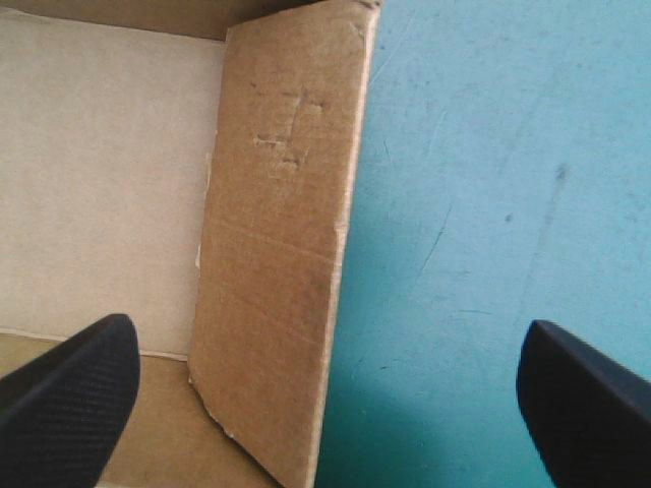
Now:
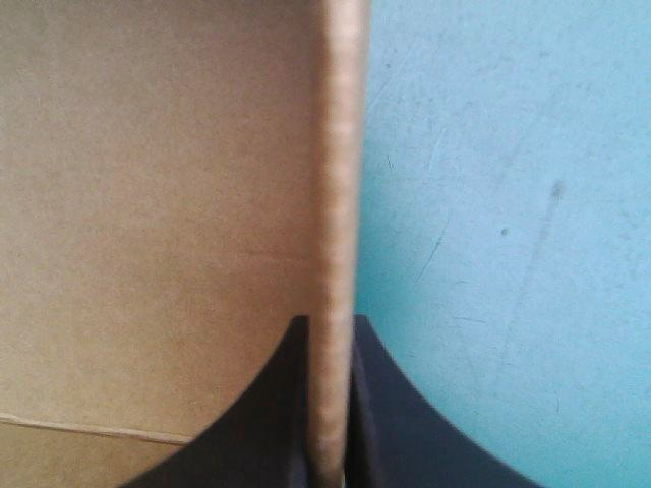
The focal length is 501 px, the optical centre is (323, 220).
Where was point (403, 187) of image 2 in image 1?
[402, 175]
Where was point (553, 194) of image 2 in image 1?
[558, 177]
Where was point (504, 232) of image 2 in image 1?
[508, 218]
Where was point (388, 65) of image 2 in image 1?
[382, 46]
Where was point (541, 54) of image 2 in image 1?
[541, 32]
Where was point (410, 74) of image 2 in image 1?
[406, 56]
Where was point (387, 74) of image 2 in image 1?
[381, 56]
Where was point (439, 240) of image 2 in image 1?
[442, 229]
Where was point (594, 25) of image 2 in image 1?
[593, 1]
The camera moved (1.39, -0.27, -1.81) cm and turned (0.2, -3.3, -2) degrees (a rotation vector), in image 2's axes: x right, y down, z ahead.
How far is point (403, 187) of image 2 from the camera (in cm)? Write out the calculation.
Same point in image 1: (402, 175)
Lens distortion: small
With the camera's turn undone = (402, 175) rotated by (-0.2, 3.3, 2) degrees = (433, 180)
Shift in x = 433 - 403 = 30 px
Pixels from centre = 433 - 323 = 110 px
Depth = (focal length * move right - pixels from centre * move ahead) / shift = (501 * 1.39 - 110 * (-1.81)) / 30 = (696.39 - (-199.1)) / 30 = 895.49 / 30 = 29.8 cm
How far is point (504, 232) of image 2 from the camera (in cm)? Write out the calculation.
Same point in image 1: (508, 218)
Lens distortion: small
With the camera's turn undone = (508, 218) rotated by (-0.2, 3.3, 2) degrees = (541, 227)
Shift in x = 541 - 504 = 37 px
Pixels from centre = 541 - 323 = 218 px
Depth = (focal length * move right - pixels from centre * move ahead) / shift = (501 * 1.39 - 218 * (-1.81)) / 37 = (696.39 - (-394.58)) / 37 = 1090.97 / 37 = 29.5 cm
